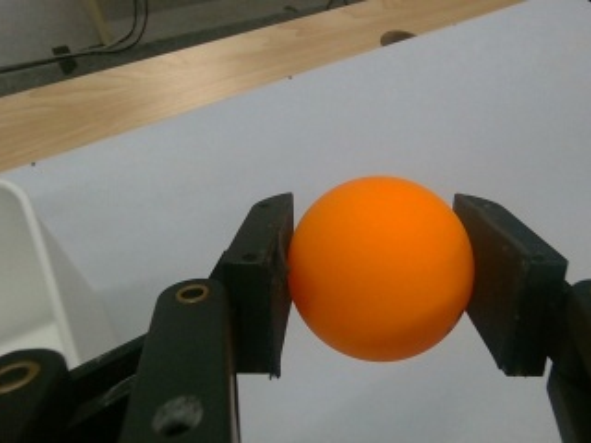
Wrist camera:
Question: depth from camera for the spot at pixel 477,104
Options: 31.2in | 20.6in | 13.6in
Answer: 13.6in

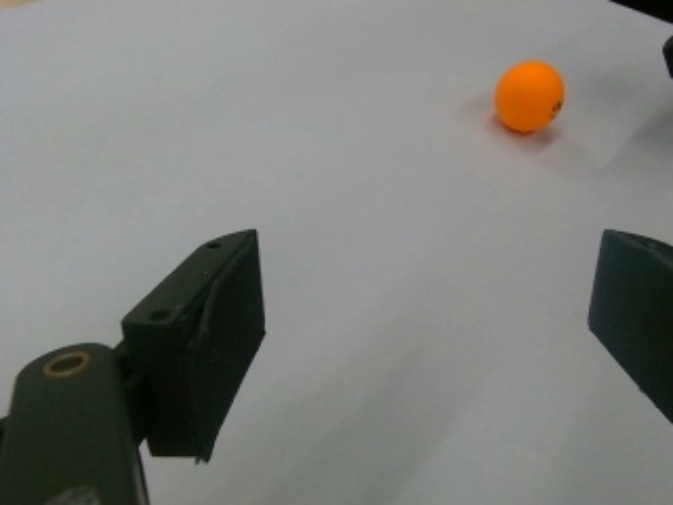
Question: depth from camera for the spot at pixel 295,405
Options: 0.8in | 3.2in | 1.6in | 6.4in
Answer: 6.4in

